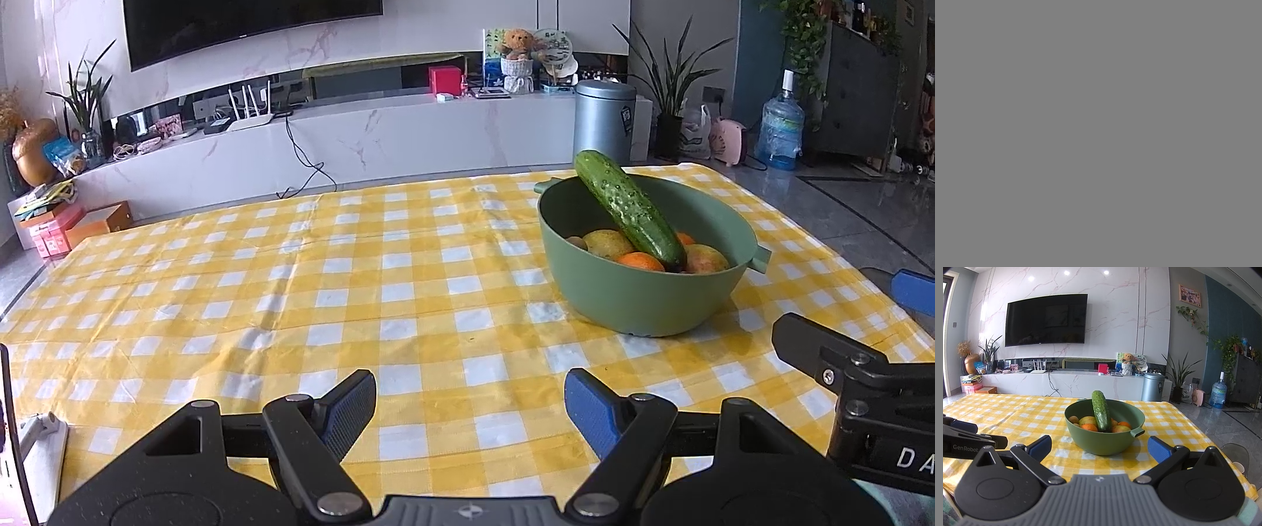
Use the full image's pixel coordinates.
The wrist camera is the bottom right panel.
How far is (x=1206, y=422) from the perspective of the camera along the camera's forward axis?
1398 millimetres

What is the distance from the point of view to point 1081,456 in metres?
0.32

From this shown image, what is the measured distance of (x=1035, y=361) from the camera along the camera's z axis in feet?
6.36

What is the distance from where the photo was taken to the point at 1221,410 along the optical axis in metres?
1.75

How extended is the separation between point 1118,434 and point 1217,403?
2.42m

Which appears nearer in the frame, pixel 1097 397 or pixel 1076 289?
pixel 1097 397

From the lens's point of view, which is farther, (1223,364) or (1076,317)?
(1223,364)

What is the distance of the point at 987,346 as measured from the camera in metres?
1.78

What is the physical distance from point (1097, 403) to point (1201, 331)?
243.2 cm

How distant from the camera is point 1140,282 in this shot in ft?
5.18

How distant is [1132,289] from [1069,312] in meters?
0.95

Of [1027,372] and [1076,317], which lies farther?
[1027,372]

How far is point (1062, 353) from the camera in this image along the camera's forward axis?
1945 millimetres

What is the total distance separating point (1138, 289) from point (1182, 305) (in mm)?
743

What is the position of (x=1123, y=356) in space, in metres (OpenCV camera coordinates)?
(0.307, -0.605, 1.933)

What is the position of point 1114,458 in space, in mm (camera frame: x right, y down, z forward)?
(33, 128, 320)

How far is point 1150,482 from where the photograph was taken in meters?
0.06

